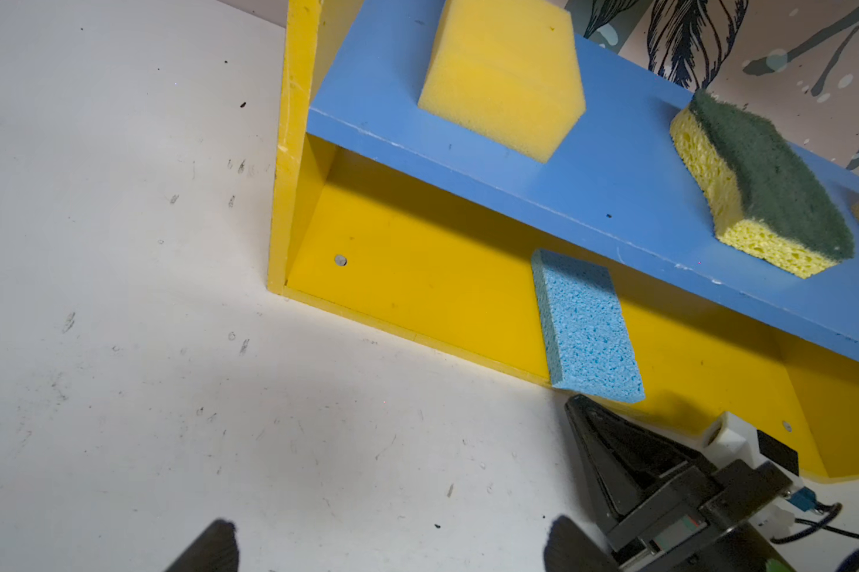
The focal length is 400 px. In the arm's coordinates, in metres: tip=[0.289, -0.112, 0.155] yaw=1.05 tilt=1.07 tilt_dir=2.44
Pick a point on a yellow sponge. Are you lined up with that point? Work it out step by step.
Yellow sponge: pixel (502, 87)
Going straight down, the gripper lands at: (303, 558)
Error right in the picture: about 0.045 m
Error up in the picture: about 0.164 m
Picture right, in the arm's axes = (cos(yaw), sin(yaw)) = (cos(1.05), sin(1.05)) = (0.498, 0.867)
Picture up, in the arm's axes = (-sin(yaw), cos(yaw)) = (-0.867, 0.498)
Move = error right * picture right + error up * picture up = 0.045 * (0.498, 0.867) + 0.164 * (-0.867, 0.498) = (-0.120, 0.121) m
Goal = tip + move = (0.289, -0.112) + (-0.120, 0.121) = (0.169, 0.009) m
Distance to move = sqrt((-0.120)^2 + 0.121^2) = 0.170 m
Lined up (within 0.02 m)? 0.170 >= 0.02, so no
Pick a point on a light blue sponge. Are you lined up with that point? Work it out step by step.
Light blue sponge: pixel (592, 363)
Going straight down, the gripper lands at: (303, 558)
Error right in the picture: about 0.203 m
Error up in the picture: about 0.124 m
Picture right, in the arm's axes = (cos(yaw), sin(yaw)) = (cos(1.05), sin(1.05)) = (0.498, 0.867)
Picture up, in the arm's axes = (-sin(yaw), cos(yaw)) = (-0.867, 0.498)
Move = error right * picture right + error up * picture up = 0.203 * (0.498, 0.867) + 0.124 * (-0.867, 0.498) = (-0.006, 0.238) m
Goal = tip + move = (0.289, -0.112) + (-0.006, 0.238) = (0.283, 0.126) m
Distance to move = sqrt((-0.006)^2 + 0.238^2) = 0.238 m
Lined up (within 0.02 m)? 0.238 >= 0.02, so no
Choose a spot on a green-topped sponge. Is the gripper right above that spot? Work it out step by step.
Green-topped sponge: pixel (776, 216)
Going straight down, the gripper lands at: (303, 558)
Error right in the picture: about 0.196 m
Error up in the picture: about 0.134 m
Picture right, in the arm's axes = (cos(yaw), sin(yaw)) = (cos(1.05), sin(1.05)) = (0.498, 0.867)
Picture up, in the arm's axes = (-sin(yaw), cos(yaw)) = (-0.867, 0.498)
Move = error right * picture right + error up * picture up = 0.196 * (0.498, 0.867) + 0.134 * (-0.867, 0.498) = (-0.019, 0.237) m
Goal = tip + move = (0.289, -0.112) + (-0.019, 0.237) = (0.270, 0.125) m
Distance to move = sqrt((-0.019)^2 + 0.237^2) = 0.238 m
Lined up (within 0.02 m)? 0.238 >= 0.02, so no
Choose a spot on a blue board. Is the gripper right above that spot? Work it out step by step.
Blue board: pixel (615, 196)
Going straight down, the gripper lands at: (303, 558)
Error right in the picture: about 0.124 m
Error up in the picture: about 0.148 m
Picture right, in the arm's axes = (cos(yaw), sin(yaw)) = (cos(1.05), sin(1.05)) = (0.498, 0.867)
Picture up, in the arm's axes = (-sin(yaw), cos(yaw)) = (-0.867, 0.498)
Move = error right * picture right + error up * picture up = 0.124 * (0.498, 0.867) + 0.148 * (-0.867, 0.498) = (-0.067, 0.181) m
Goal = tip + move = (0.289, -0.112) + (-0.067, 0.181) = (0.222, 0.069) m
Distance to move = sqrt((-0.067)^2 + 0.181^2) = 0.193 m
Lined up (within 0.02 m)? 0.193 >= 0.02, so no
